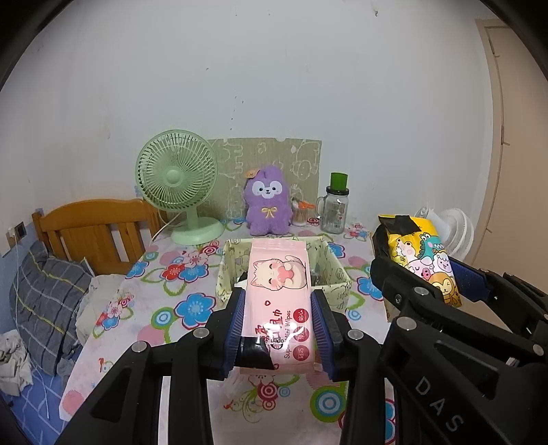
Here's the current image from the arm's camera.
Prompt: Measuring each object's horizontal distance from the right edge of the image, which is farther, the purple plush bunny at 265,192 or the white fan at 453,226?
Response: the purple plush bunny

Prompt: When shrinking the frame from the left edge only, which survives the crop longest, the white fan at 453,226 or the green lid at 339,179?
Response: the white fan

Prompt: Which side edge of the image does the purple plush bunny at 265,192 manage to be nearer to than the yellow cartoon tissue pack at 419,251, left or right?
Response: left

